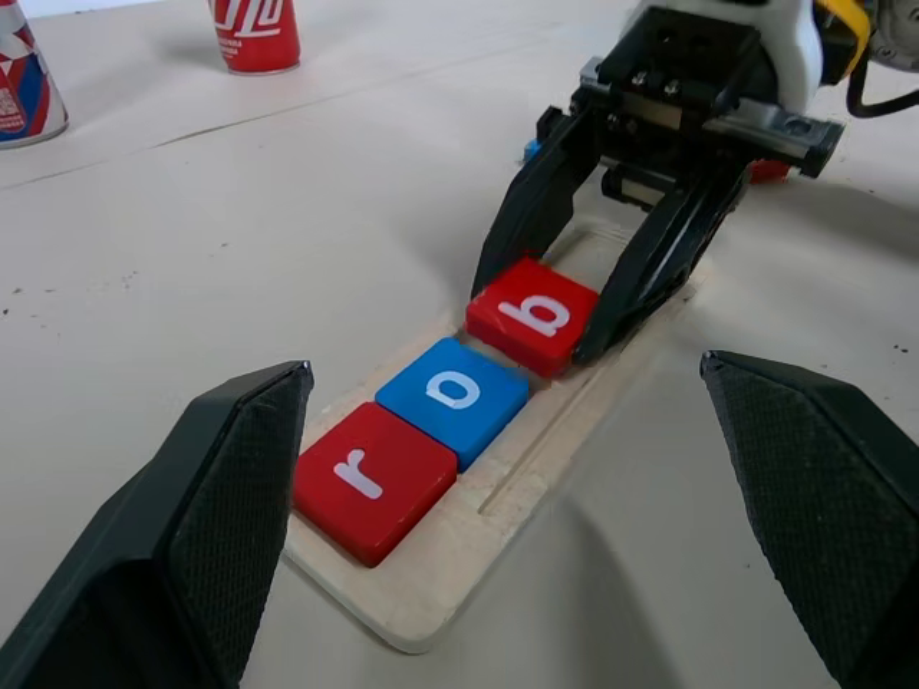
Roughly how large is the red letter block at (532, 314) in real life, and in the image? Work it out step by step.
Physical span ≈ 3.2 cm
Edges: (483, 290), (578, 338)
Span in the image = √((578 - 483)² + (338 - 290)²) = 106 px
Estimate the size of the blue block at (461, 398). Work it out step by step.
Physical span ≈ 3.2 cm
Edges: (415, 360), (501, 430)
Span in the image = √((501 - 415)² + (430 - 360)²) = 111 px
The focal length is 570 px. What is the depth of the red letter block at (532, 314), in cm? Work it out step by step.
Distance from the camera = focal length · physical span / span in the image = 570 · 3.2 / 106 = 17.2 cm
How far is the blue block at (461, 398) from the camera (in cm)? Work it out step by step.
Distance from the camera = focal length · physical span / span in the image = 570 · 3.2 / 111 = 16.4 cm
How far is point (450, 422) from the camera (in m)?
0.146
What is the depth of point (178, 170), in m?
0.275
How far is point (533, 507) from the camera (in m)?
0.136
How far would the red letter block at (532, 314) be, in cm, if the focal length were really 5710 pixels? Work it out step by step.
Distance from the camera = focal length · physical span / span in the image = 5710 · 3.2 / 106 = 172.4 cm
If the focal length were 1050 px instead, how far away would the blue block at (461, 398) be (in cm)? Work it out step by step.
Distance from the camera = focal length · physical span / span in the image = 1050 · 3.2 / 111 = 30.3 cm
